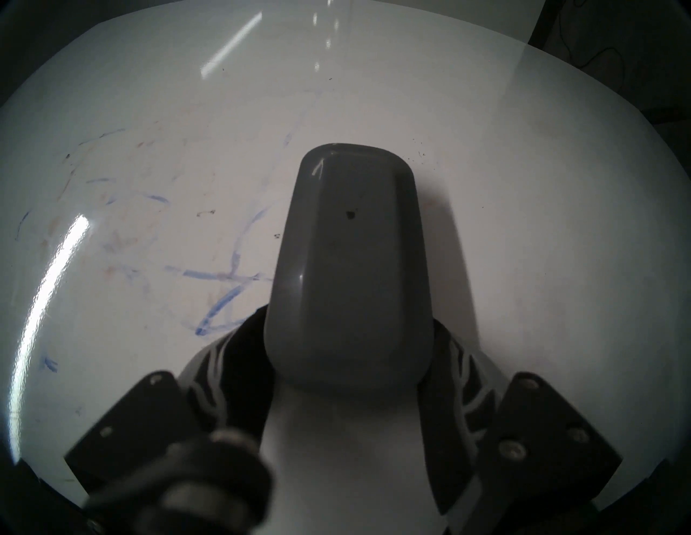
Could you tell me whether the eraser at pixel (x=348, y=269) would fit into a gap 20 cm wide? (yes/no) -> Yes
